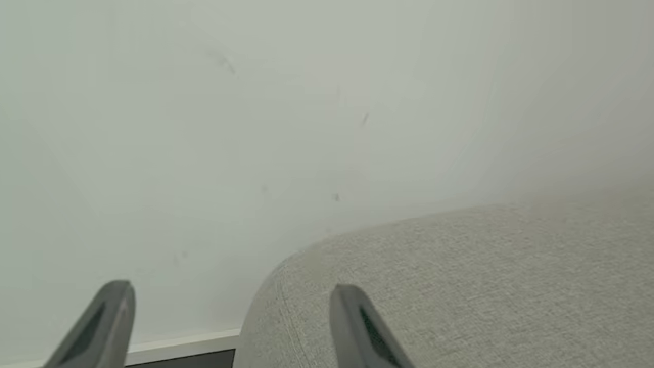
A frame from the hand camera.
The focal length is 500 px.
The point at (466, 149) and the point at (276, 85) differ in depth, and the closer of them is the point at (276, 85).
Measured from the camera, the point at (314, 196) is 63.2 centimeters away.
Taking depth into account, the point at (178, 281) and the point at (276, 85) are 27.2 centimeters apart.
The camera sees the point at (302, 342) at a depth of 28.8 centimeters.
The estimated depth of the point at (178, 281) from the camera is 62.0 centimeters.
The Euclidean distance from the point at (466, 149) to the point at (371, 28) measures 19.8 centimeters.
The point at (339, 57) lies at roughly 57.6 centimeters from the camera.
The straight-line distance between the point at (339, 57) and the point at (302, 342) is 36.8 centimeters.
